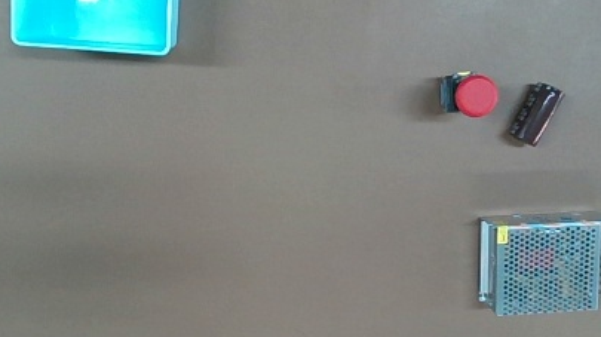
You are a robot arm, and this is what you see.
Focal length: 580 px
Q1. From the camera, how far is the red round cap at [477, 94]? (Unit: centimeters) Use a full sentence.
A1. Seen from the camera, the red round cap at [477, 94] lies at a depth of 52.3 centimeters.

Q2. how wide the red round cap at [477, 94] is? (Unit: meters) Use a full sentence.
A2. Width-wise, the red round cap at [477, 94] comes in at 0.039 meters.

